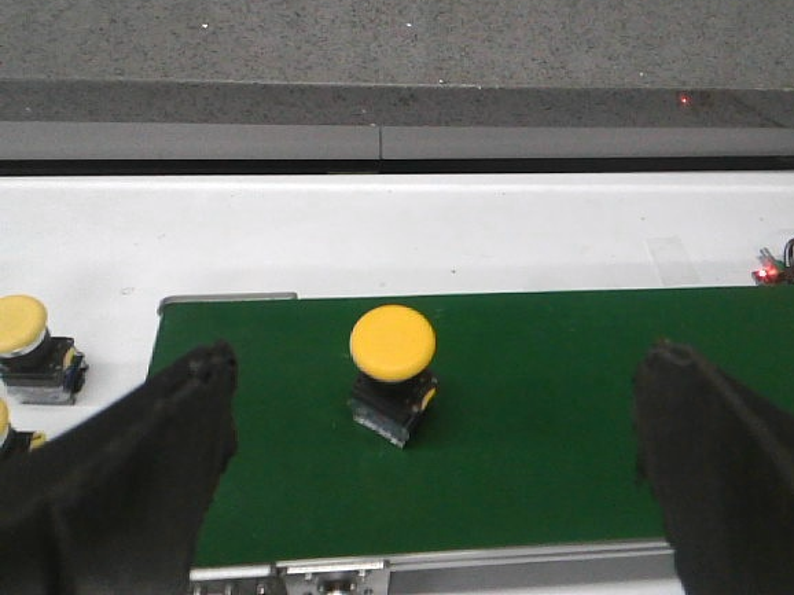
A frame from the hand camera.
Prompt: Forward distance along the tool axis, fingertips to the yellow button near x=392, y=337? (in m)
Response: 0.181 m

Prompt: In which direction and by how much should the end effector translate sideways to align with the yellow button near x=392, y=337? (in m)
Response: left 0.020 m

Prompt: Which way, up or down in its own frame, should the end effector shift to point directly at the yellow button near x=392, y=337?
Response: down

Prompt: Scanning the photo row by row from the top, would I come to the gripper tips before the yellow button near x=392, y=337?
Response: no

